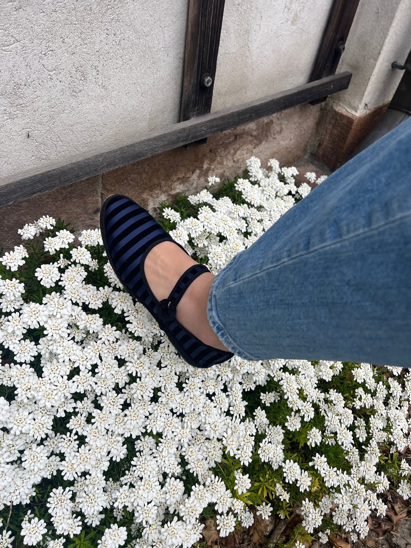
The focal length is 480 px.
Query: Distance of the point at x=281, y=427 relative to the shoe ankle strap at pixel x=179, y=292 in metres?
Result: 0.255
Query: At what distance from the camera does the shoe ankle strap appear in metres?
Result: 0.541
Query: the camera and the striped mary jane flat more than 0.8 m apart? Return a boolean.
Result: false
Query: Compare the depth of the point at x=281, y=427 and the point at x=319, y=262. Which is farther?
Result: point at x=281, y=427
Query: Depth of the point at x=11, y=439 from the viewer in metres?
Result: 0.542
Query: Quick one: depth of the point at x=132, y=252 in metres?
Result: 0.598
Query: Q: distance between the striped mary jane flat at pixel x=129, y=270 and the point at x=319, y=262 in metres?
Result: 0.294
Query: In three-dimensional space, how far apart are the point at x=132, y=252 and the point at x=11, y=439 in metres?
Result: 0.255
